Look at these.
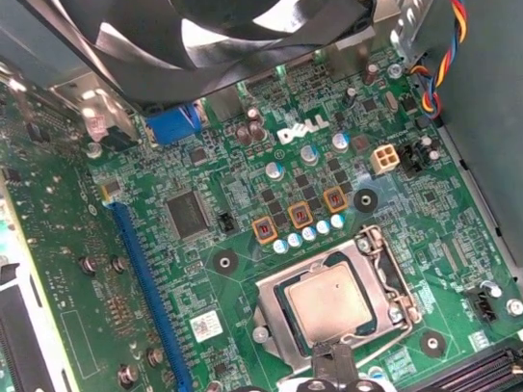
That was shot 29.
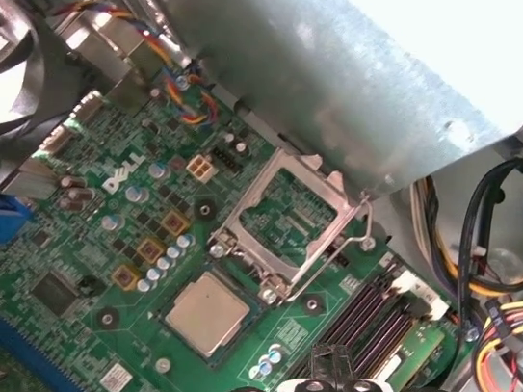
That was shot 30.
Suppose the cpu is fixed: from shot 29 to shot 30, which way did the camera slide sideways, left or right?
Right.
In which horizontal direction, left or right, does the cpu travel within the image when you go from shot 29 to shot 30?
Left.
